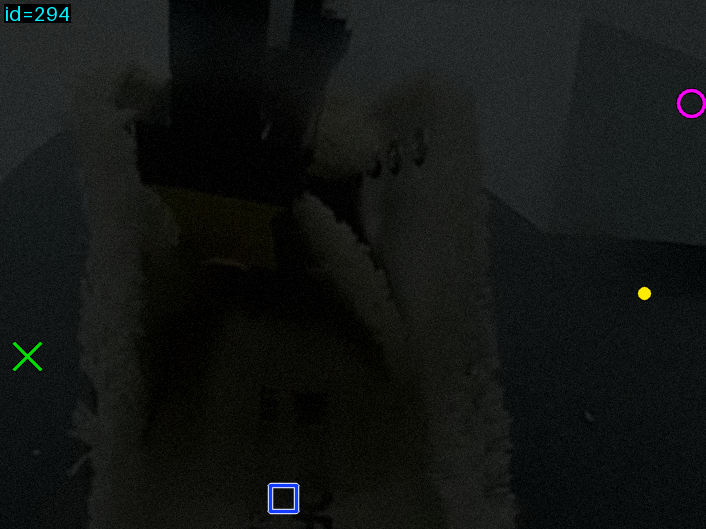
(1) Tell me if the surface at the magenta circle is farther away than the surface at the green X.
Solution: Yes.
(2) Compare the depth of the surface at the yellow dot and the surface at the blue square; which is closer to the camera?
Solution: The surface at the blue square.
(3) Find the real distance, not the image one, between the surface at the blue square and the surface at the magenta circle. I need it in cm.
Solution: 36.4 centimetres.
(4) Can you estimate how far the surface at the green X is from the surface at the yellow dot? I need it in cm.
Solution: 30.2 centimetres.
